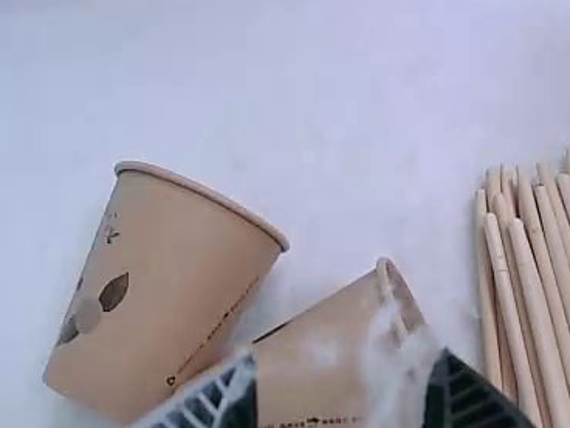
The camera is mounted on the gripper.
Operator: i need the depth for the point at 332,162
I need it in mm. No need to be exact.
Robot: 296 millimetres
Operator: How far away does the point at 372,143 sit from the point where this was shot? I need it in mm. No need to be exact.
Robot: 295 millimetres
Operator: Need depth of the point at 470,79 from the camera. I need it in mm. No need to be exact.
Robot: 294 millimetres
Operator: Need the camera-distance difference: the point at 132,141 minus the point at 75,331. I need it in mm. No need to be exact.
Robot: 89 millimetres
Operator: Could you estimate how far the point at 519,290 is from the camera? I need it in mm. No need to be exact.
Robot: 256 millimetres
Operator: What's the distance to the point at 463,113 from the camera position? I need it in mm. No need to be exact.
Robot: 290 millimetres
